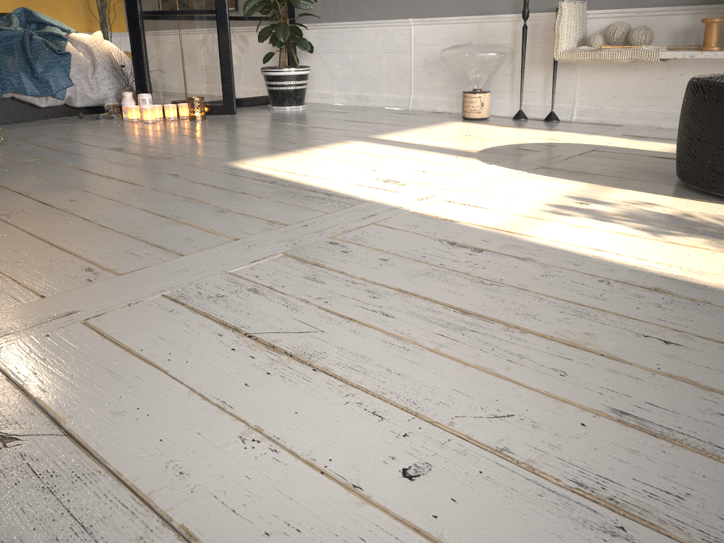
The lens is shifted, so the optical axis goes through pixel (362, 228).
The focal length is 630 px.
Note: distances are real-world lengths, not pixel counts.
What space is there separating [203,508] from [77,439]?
0.23 m

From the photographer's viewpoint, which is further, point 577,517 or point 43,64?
point 43,64

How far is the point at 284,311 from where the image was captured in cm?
114

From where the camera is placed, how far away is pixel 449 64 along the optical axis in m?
3.58

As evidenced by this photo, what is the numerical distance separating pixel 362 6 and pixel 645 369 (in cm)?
399

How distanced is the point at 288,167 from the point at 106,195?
0.69 meters

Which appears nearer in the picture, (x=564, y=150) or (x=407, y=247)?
(x=407, y=247)

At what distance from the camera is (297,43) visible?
4.33 meters

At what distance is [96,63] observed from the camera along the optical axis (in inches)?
168

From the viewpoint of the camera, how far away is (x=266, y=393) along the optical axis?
876mm

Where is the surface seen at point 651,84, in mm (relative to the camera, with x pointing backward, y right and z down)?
(-3271, 1514, -754)

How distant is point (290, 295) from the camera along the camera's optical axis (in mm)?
1219

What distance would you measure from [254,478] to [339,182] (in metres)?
1.53

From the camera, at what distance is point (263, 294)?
122cm

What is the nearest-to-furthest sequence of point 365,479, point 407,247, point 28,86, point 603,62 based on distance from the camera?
1. point 365,479
2. point 407,247
3. point 603,62
4. point 28,86

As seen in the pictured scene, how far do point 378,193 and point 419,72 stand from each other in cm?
246

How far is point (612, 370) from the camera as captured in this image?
0.92 metres

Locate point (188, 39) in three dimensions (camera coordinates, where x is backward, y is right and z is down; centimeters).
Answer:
(-403, -112, -122)

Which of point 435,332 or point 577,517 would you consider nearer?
point 577,517

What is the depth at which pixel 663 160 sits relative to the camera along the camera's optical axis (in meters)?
2.43

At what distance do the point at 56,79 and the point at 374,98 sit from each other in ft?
6.97

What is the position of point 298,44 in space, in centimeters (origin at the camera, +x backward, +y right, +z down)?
(-433, -44, -128)

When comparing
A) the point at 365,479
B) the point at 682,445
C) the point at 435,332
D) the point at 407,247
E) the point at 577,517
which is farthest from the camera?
the point at 407,247
